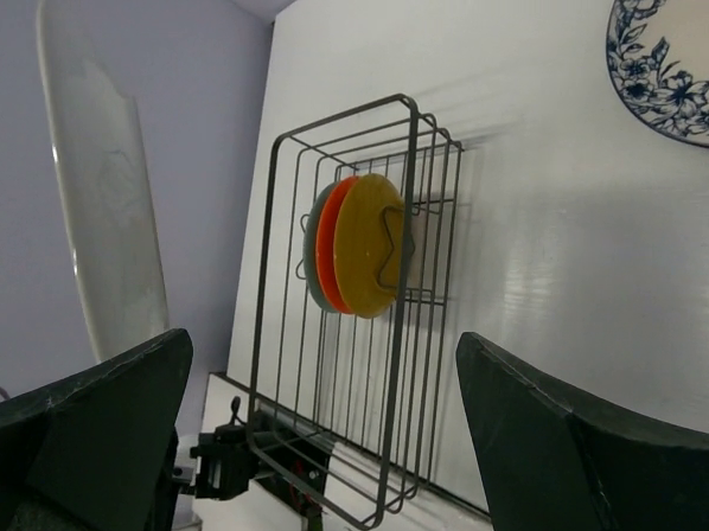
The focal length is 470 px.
Are the gripper's fingertips right or left of the blue-patterned plate @ x=657, y=40 from this viewpoint?
A. right B. left
B
quick one: does the orange plate @ x=325, y=234 move right or left to get to the blue-patterned plate @ x=657, y=40?
A. left B. right
B
Which vertical direction in the frame gets the orange plate @ x=325, y=234 over to the blue-patterned plate @ x=657, y=40?
A. up B. down
A
